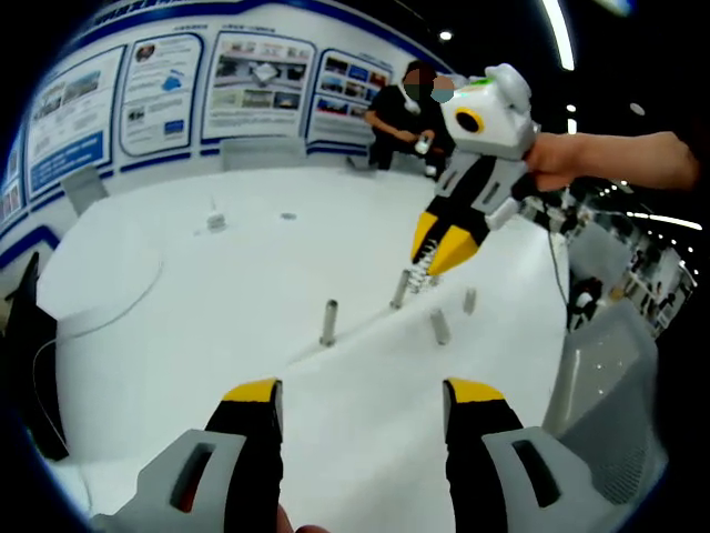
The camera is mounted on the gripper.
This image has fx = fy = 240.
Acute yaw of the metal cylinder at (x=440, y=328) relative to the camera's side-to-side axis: 89 deg
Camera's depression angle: 32 deg
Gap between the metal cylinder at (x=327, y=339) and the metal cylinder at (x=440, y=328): 5.1 inches
